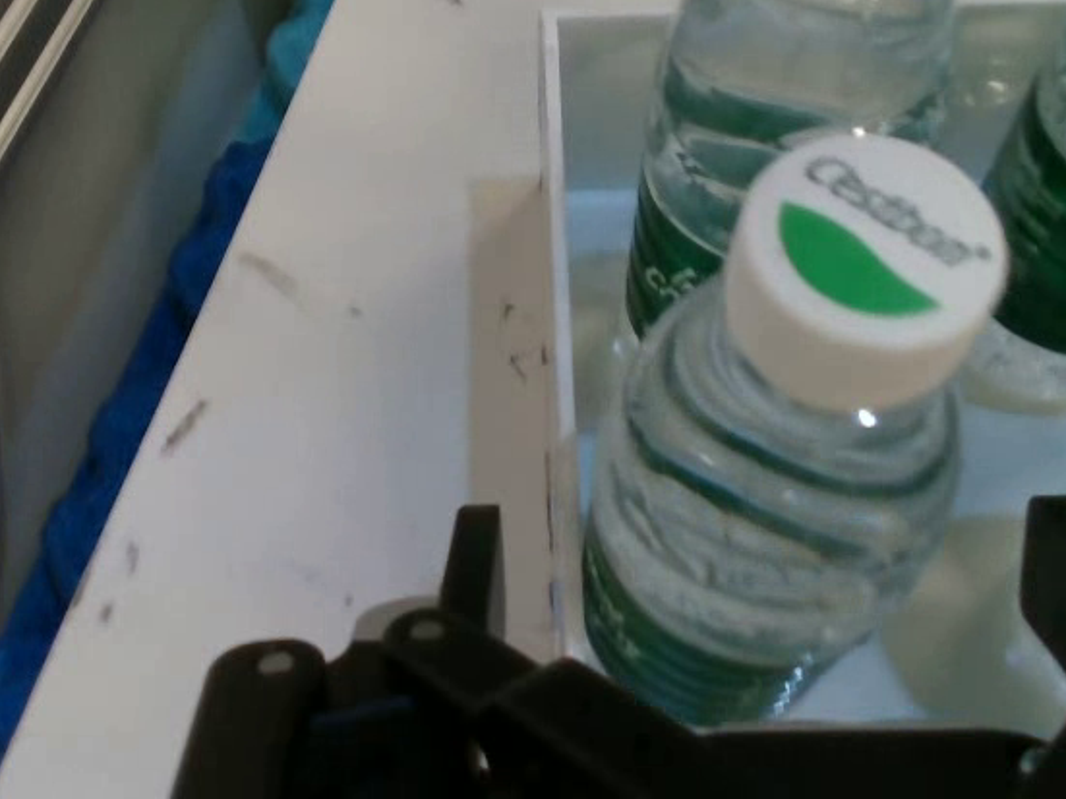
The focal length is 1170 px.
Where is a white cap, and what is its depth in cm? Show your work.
Location: (865, 262)
Opposite edges: (817, 406), (909, 143)
Size in the image = sqrt((909 - 817)**2 + (406 - 143)**2) = 279 px
Physical size ~ 3.5 cm
Distance = focal length * physical size / size in the image = 1170 * 3.5 / 279 = 14.7 cm
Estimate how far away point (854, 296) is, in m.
0.138
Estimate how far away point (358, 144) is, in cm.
38.5
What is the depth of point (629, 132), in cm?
34.1
